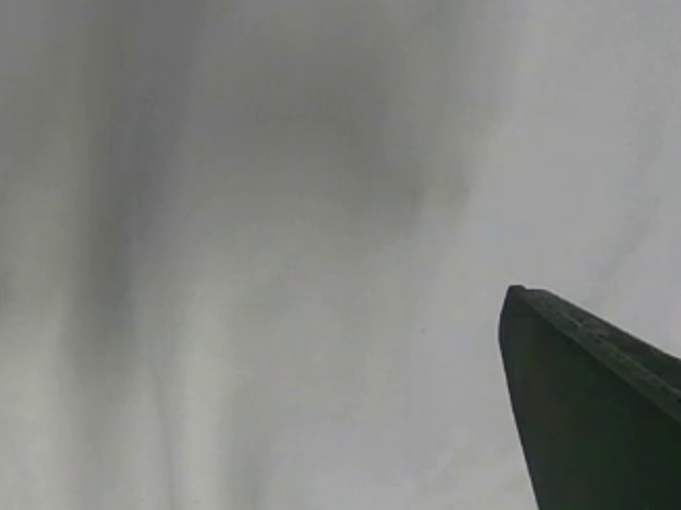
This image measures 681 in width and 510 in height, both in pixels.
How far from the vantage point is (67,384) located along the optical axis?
0.16 m

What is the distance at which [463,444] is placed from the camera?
215 mm

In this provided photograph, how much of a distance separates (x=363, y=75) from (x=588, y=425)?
6.4cm

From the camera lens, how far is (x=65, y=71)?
5.03 inches

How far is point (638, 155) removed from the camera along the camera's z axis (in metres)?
0.18

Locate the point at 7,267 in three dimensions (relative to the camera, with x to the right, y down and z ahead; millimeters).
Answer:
(-55, 2, 144)

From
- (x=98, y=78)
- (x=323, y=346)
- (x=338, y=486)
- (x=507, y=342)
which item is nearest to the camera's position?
(x=98, y=78)

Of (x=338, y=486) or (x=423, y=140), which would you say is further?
(x=338, y=486)

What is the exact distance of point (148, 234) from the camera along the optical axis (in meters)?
0.15

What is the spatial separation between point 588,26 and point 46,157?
9.3cm

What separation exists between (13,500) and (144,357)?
4.3 centimetres

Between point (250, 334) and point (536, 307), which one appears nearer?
point (536, 307)

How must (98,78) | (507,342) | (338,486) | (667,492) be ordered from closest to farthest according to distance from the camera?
(667,492) < (98,78) < (507,342) < (338,486)

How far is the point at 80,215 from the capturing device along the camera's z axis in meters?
0.14

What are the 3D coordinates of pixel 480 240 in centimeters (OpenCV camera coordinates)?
(2.7, -0.3, 17.8)

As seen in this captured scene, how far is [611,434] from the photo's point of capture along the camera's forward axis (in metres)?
0.11

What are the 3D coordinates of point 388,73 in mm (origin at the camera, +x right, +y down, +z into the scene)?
(8, -30, 148)

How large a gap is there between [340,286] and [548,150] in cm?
4.6

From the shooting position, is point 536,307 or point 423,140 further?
point 423,140

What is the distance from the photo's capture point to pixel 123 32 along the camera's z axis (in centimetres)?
12.7

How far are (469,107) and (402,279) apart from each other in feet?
0.12

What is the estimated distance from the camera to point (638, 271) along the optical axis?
0.656 feet

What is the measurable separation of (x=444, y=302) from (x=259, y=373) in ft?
0.13
